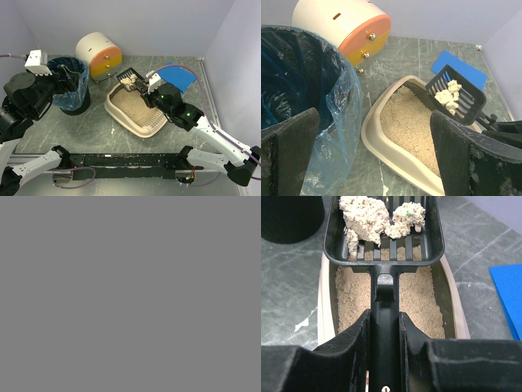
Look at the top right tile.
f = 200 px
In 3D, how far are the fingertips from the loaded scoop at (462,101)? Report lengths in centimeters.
31.8 centimeters
